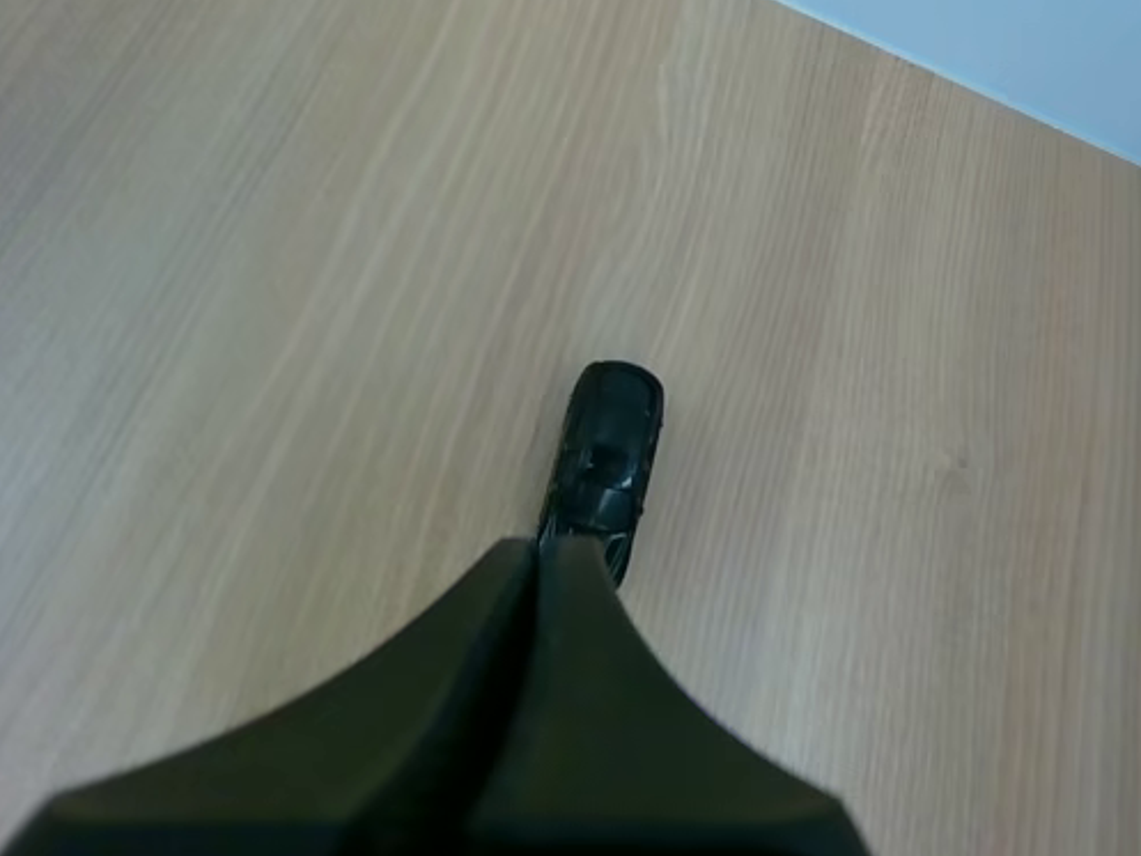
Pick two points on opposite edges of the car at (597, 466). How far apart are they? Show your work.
Physical size ≈ 2.7 cm
Edges: (557, 457), (649, 479)
Size in the image = √((649 − 557)² + (479 − 457)²) = 95 px
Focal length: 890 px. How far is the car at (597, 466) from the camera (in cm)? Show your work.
Depth = focal length × physical size ÷ size in the image = 890 × 2.7 ÷ 95 = 25.3 cm
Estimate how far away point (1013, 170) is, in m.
0.368
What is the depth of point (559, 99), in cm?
31.6
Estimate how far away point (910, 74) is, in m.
0.370
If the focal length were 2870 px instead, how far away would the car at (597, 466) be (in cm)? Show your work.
Depth = focal length × physical size ÷ size in the image = 2870 × 2.7 ÷ 95 = 81.6 cm
